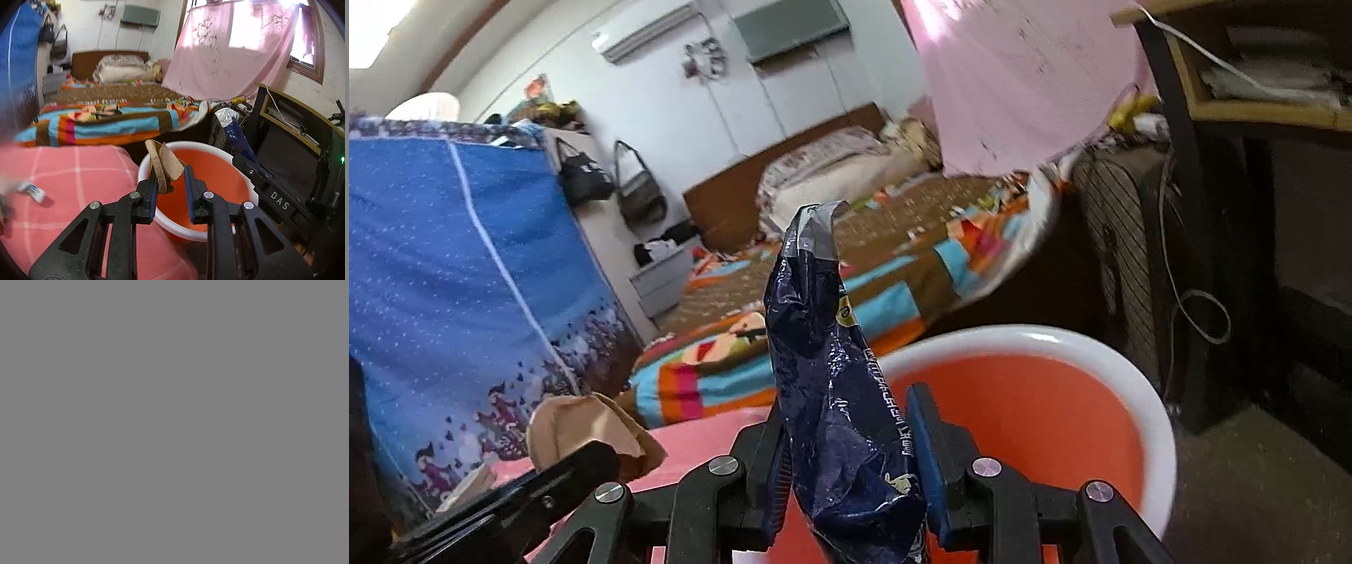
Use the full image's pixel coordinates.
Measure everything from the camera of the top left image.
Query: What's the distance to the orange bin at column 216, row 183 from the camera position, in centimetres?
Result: The depth is 36.7 centimetres.
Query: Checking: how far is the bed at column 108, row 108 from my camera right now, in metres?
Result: Approximately 0.743 metres.
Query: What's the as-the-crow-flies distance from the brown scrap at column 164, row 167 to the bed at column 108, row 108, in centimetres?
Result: Close to 76.8 centimetres.
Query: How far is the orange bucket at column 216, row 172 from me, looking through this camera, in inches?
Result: Roughly 14.7 inches from the viewpoint.
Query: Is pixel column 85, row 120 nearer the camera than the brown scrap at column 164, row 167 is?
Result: no
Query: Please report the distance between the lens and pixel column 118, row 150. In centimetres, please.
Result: It's about 33.0 centimetres away.
